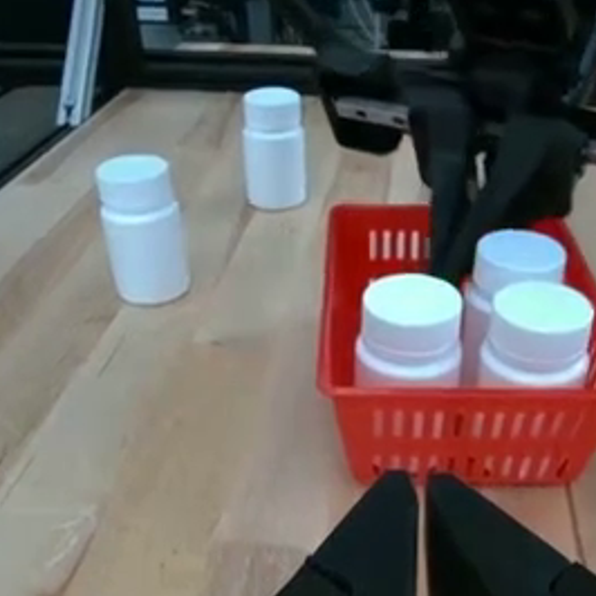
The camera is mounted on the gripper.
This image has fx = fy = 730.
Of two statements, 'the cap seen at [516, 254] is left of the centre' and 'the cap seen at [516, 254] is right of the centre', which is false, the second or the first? the first
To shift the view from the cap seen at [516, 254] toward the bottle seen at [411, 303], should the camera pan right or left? left
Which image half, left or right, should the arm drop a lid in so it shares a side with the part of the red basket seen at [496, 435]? right
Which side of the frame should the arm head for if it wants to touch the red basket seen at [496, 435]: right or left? right
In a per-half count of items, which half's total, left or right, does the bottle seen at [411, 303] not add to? left
